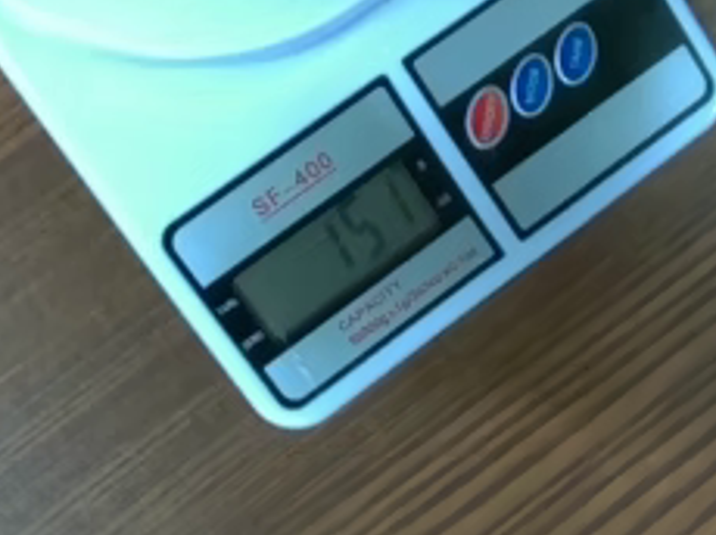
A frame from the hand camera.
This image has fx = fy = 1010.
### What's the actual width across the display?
Looks like 2.0cm.

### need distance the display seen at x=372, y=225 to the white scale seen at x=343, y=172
They're about 1.5cm apart.

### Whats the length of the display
Approximately 5.0cm.

